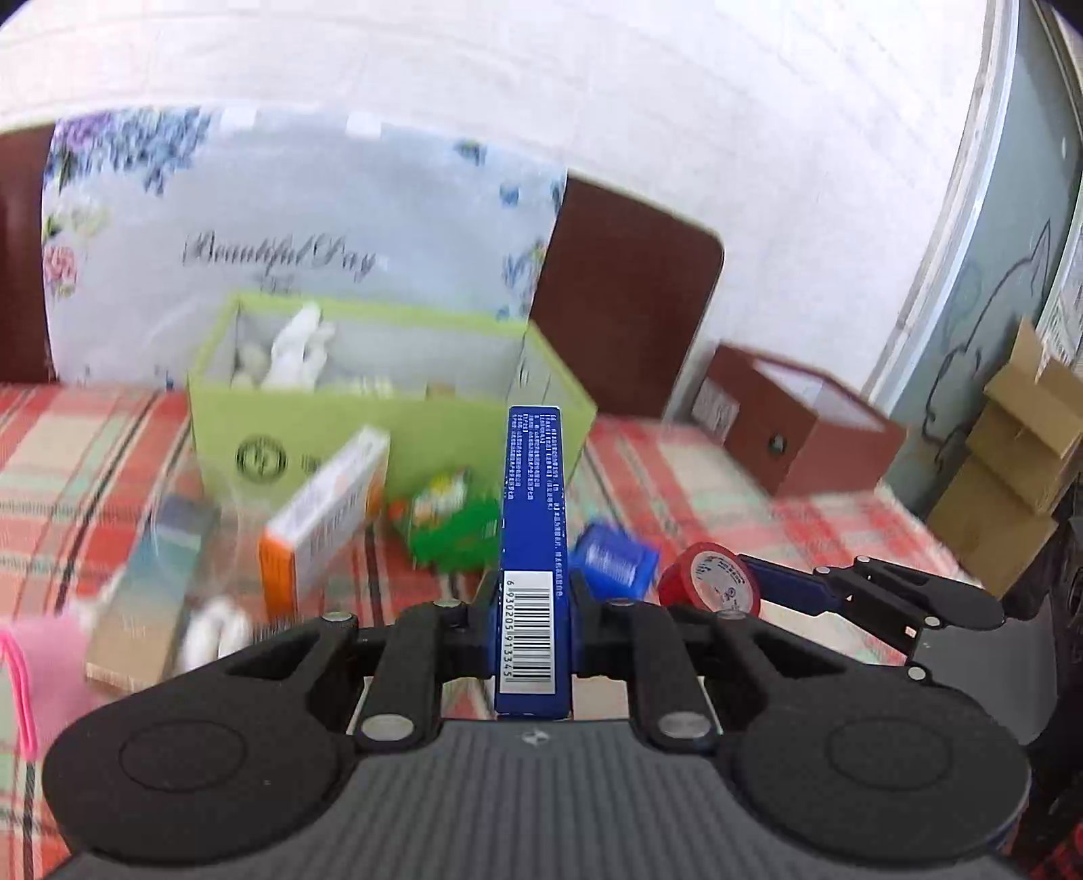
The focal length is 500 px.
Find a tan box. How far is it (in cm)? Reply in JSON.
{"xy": [149, 596], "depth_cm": 18.5}
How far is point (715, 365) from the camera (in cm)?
59.4
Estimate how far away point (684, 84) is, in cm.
39.2
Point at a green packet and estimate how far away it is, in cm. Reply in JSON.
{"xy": [454, 522], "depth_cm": 29.2}
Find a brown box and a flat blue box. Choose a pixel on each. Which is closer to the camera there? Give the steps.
Brown box: pixel (799, 420), depth ≈ 48.1 cm
Flat blue box: pixel (533, 542), depth ≈ 13.5 cm
Comparison: 13.5 < 48.1
Answer: flat blue box
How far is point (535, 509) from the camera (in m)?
0.14
